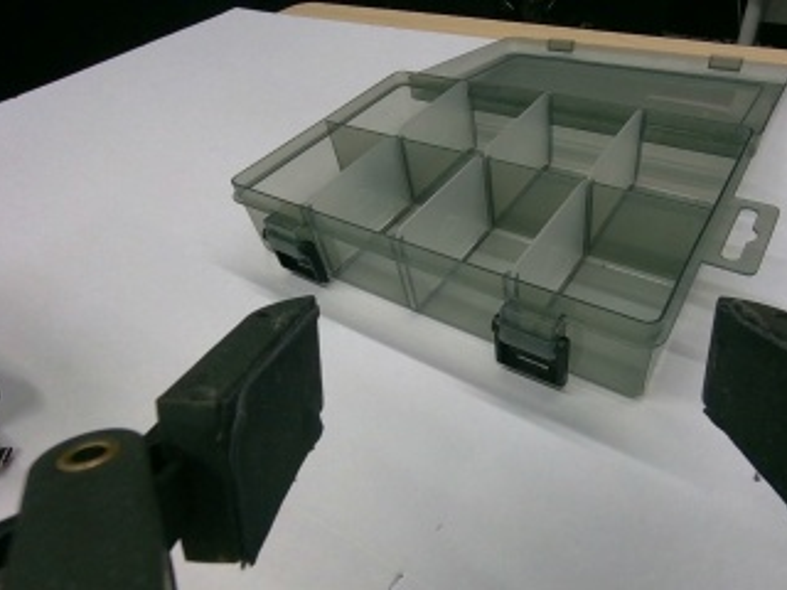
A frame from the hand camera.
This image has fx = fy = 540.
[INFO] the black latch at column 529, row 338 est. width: 26 millimetres
